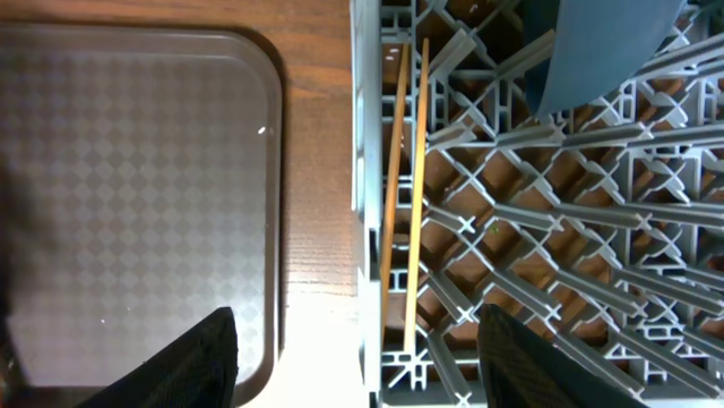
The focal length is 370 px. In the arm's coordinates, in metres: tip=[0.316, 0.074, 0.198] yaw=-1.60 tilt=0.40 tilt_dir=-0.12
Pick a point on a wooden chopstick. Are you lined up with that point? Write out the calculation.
Wooden chopstick: pixel (419, 179)
Where the gripper would land: (350, 237)
Gap right in the image: about 0.051 m
Gap up in the image: about 0.047 m
Image right, in the arm's axes = (cos(yaw), sin(yaw)) = (cos(-1.60), sin(-1.60)) = (-0.029, -1.000)
Image up, in the arm's axes = (-sin(yaw), cos(yaw)) = (1.000, -0.029)
Move = gap right * image right + gap up * image up = 0.051 * (-0.029, -1.000) + 0.047 * (1.000, -0.029) = (0.046, -0.052) m
Goal = tip + move = (0.316, 0.074) + (0.046, -0.052) = (0.362, 0.022) m
Distance to move = sqrt(0.046^2 + (-0.052)^2) = 0.069 m
Lined up (within 0.02 m)? 0.069 >= 0.02, so no
